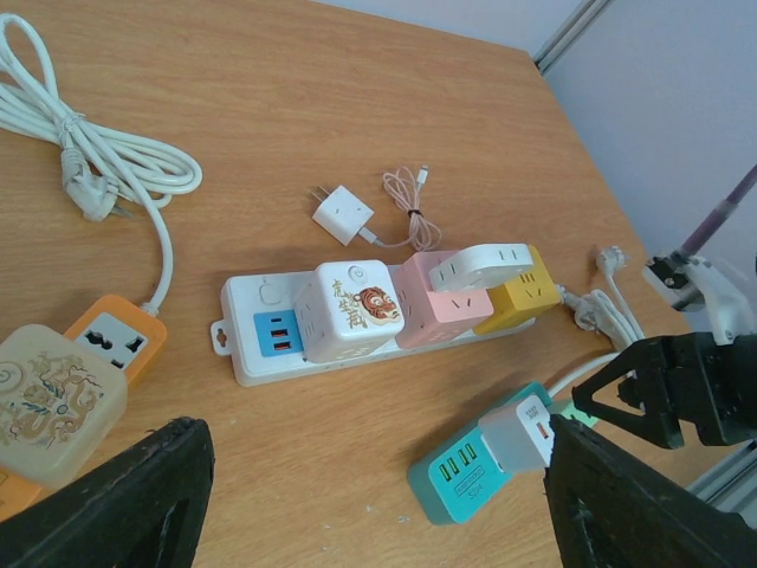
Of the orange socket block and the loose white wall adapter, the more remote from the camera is the loose white wall adapter.
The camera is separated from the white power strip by 325 millimeters.
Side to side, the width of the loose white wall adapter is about 43 millimeters.
